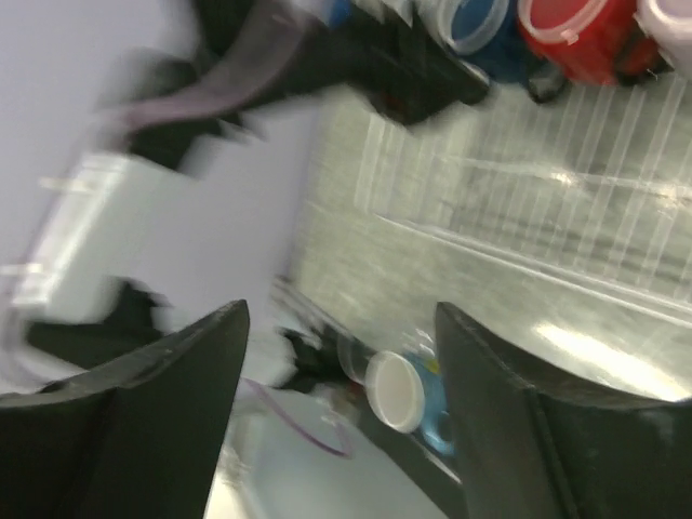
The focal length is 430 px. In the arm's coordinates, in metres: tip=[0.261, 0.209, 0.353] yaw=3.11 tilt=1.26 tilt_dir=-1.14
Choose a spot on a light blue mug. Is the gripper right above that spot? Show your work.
Light blue mug: pixel (404, 388)
Going straight down, the gripper lands at: (688, 314)
Gap right in the image ≈ -0.242 m
Gap up in the image ≈ -0.082 m
Image right, in the arm's axes = (cos(yaw), sin(yaw)) = (cos(3.11), sin(3.11)) = (-1.000, 0.032)
Image up, in the arm's axes = (-sin(yaw), cos(yaw)) = (-0.032, -1.000)
Move = gap right · image right + gap up · image up = -0.242 · (-1.000, 0.032) + (-0.082) · (-0.032, -1.000) = (0.245, 0.074) m
New position = tip + move = (0.261, 0.209) + (0.245, 0.074) = (0.506, 0.283) m
Distance to move = √(0.245² + 0.074²) = 0.256 m
Lined up (within 0.02 m)? 0.256 ≥ 0.02, so no
